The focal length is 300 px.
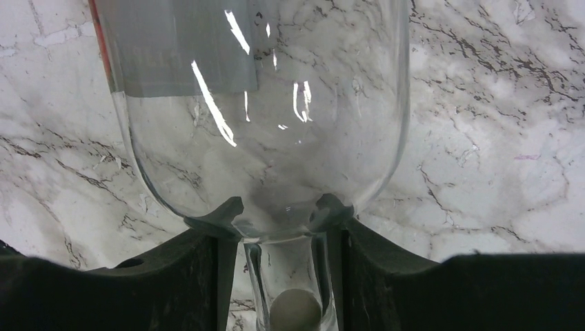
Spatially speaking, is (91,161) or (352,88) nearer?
(352,88)

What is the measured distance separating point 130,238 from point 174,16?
0.420ft

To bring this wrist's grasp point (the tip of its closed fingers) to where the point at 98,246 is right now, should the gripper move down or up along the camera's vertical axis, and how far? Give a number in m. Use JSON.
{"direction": "down", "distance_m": 0.031}

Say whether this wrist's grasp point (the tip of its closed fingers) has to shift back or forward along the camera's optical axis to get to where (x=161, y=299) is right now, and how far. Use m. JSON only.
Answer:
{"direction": "back", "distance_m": 0.089}

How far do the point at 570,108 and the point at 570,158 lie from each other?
0.023 metres

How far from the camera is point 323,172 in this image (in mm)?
151

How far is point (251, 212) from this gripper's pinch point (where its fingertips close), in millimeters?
18

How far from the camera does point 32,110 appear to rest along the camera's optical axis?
0.167 metres

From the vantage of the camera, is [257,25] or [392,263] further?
[257,25]

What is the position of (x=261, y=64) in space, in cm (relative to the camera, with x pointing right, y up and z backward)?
(-1.5, 4.8, -13.9)

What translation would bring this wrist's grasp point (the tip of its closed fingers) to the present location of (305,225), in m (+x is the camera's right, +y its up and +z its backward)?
(0.011, -0.010, -0.001)

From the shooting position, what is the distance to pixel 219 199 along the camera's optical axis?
162 mm

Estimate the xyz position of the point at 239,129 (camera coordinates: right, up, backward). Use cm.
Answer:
(-2.7, 1.9, -14.9)

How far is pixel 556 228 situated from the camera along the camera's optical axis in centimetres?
14.7

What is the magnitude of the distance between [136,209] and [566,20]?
231 millimetres

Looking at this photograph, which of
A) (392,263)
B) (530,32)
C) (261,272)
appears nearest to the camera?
(392,263)

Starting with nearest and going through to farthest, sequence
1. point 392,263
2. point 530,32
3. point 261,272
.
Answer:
1. point 392,263
2. point 530,32
3. point 261,272

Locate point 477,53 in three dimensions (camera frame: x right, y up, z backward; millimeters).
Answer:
(82, 51, -133)

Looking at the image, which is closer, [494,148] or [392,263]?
[392,263]

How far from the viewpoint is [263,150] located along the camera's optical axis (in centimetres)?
15.0

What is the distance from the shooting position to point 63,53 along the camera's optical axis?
0.514 feet

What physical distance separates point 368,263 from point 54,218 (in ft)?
0.659

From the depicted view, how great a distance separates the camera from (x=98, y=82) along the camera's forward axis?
0.519ft

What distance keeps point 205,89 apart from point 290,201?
0.230ft

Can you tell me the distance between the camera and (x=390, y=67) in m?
0.137

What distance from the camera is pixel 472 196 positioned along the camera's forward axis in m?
0.149

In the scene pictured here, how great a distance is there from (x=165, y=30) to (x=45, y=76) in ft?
0.262
